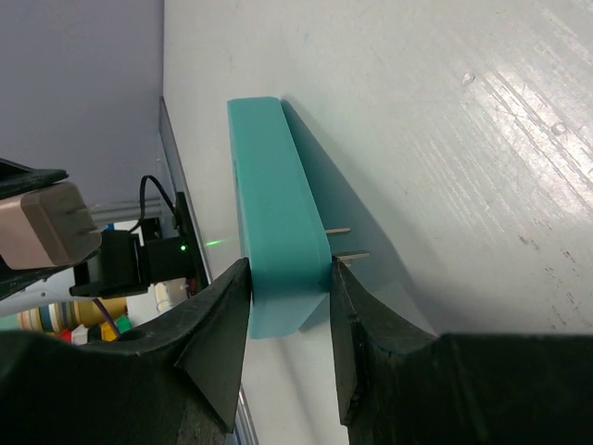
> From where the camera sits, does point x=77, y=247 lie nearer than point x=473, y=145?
No.
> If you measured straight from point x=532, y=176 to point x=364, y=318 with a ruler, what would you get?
Just about 5.8 centimetres.
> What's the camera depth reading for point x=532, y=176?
It's about 9.5 centimetres away.
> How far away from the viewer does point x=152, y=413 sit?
It's about 5.9 centimetres away.
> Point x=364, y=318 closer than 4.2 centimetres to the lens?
No.
